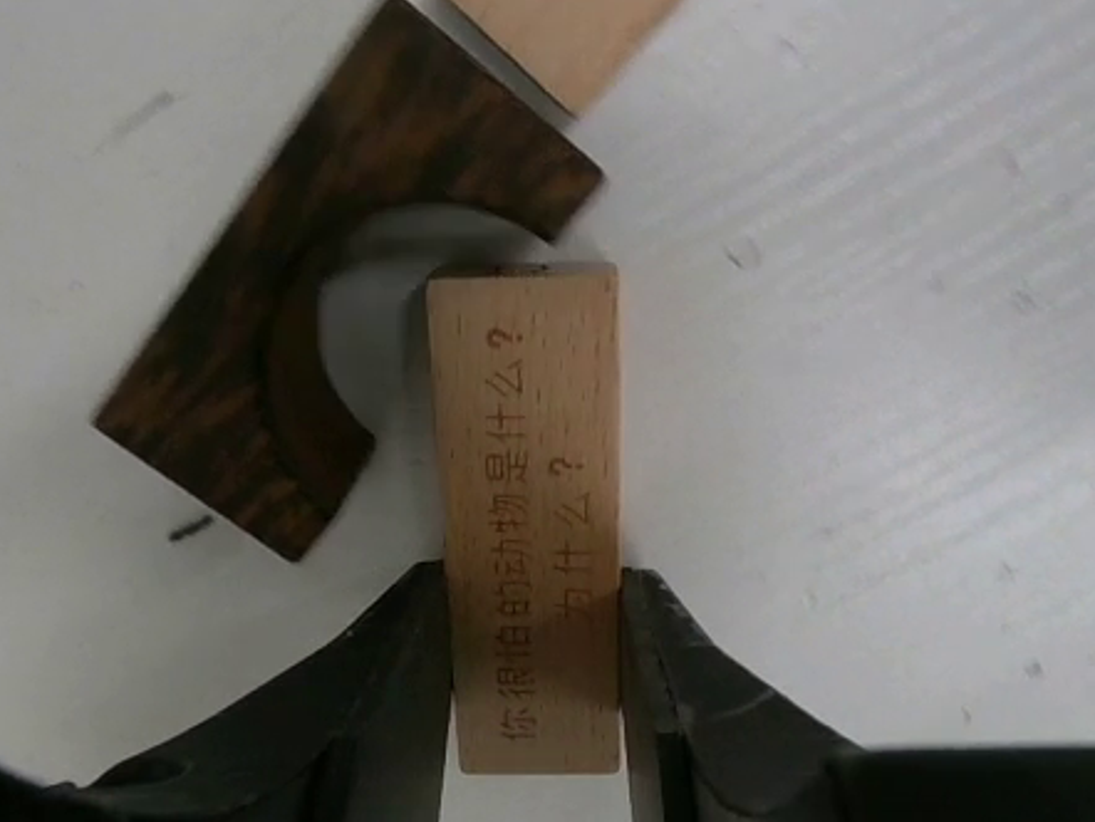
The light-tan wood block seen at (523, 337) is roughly 2 centimeters across.
